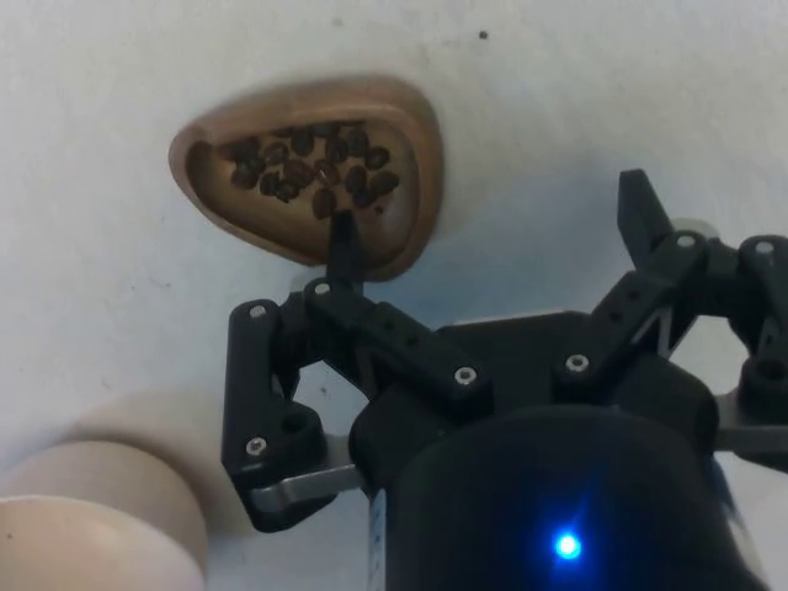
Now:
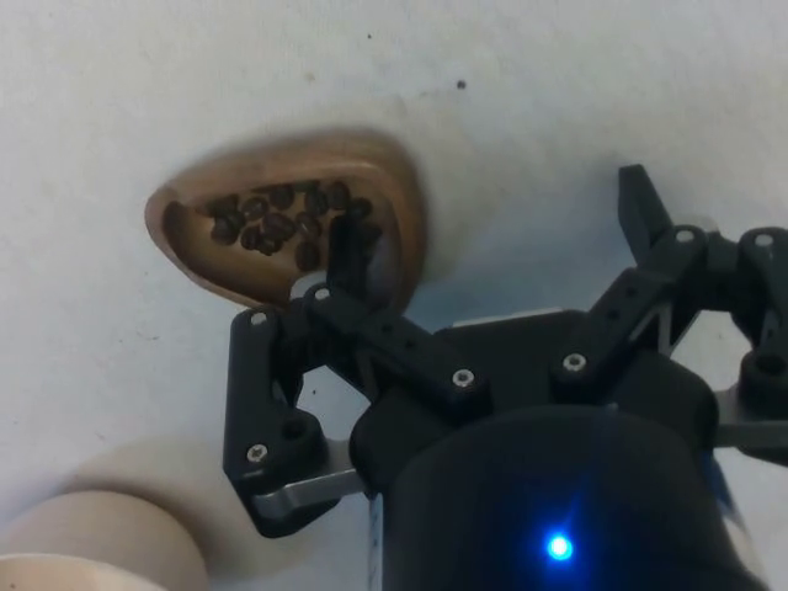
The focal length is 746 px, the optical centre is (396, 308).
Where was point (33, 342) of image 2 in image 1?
[46, 286]
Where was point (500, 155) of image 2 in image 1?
[517, 108]
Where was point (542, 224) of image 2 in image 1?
[553, 180]
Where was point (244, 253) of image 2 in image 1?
[263, 198]
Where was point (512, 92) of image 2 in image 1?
[533, 45]
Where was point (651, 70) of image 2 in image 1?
[667, 28]
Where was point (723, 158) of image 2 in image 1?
[730, 118]
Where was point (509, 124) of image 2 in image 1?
[527, 77]
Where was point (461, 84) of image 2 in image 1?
[483, 35]
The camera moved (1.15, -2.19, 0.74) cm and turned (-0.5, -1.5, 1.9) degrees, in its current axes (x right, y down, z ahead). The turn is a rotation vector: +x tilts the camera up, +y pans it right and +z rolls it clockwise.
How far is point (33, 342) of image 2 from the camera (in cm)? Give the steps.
Same point in image 1: (46, 286)
Lens distortion: small
Corrected for the turn = (46, 286) rotated by (0.5, 1.5, -1.9) degrees = (69, 291)
Disparity in y = 291 - 342 = -51 px
Pixels from centre = 291 - 308 = -17 px
Depth = (focal length · move down - pixels from centre · move ahead) / disparity = (746 · (-2.19) - (-17) · 0.74) / (-51) = (-1633.74 - (-12.58)) / (-51) = -1621.16 / (-51) = 31.8 cm
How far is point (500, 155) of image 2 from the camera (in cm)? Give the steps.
Same point in image 1: (517, 108)
Lens distortion: small
Corrected for the turn = (517, 108) rotated by (0.5, 1.5, -1.9) degrees = (531, 96)
Disparity in y = 96 - 155 = -59 px
Pixels from centre = 96 - 308 = -212 px
Depth = (focal length · move down - pixels from centre · move ahead) / disparity = (746 · (-2.19) - (-212) · 0.74) / (-59) = (-1633.74 - (-156.88)) / (-59) = -1476.86 / (-59) = 25.0 cm
